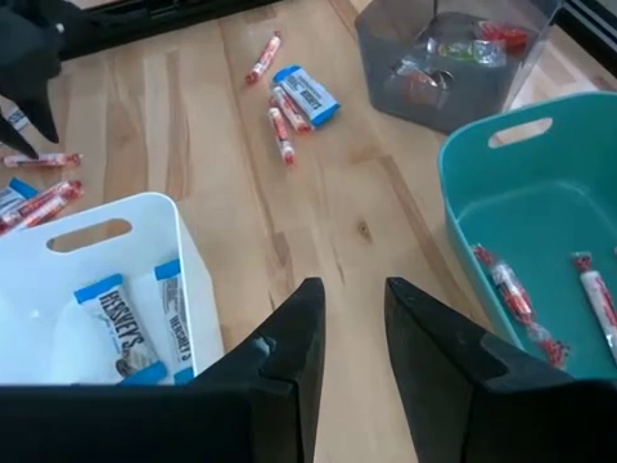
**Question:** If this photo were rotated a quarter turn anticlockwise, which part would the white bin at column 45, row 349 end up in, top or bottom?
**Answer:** Bottom

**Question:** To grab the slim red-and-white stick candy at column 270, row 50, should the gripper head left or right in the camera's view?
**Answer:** Left

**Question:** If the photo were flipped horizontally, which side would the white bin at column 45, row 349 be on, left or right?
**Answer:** Right

